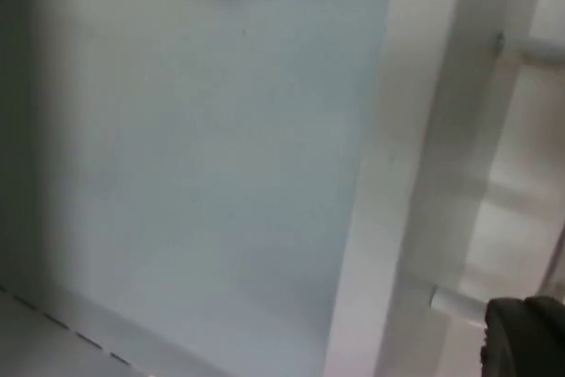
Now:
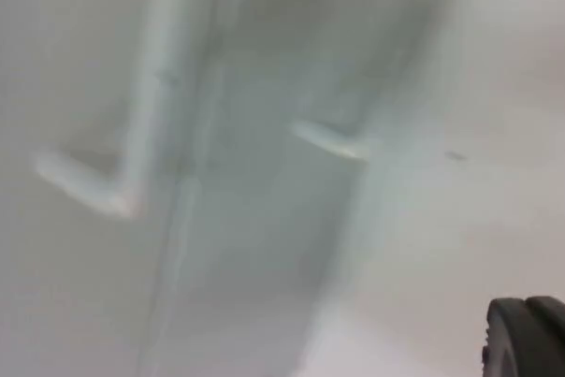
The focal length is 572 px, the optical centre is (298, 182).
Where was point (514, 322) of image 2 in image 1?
on the gripper
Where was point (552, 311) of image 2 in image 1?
on the gripper
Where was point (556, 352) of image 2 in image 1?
on the gripper
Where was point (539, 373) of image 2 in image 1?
on the gripper
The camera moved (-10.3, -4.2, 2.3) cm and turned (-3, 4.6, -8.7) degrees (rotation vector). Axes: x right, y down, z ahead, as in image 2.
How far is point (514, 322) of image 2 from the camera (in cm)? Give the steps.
Same point in image 1: it moves with the camera, so can't triangulate
Depth ~ 10.5 cm
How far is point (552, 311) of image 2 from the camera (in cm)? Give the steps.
Same point in image 1: it moves with the camera, so can't triangulate
Depth ~ 11.0 cm
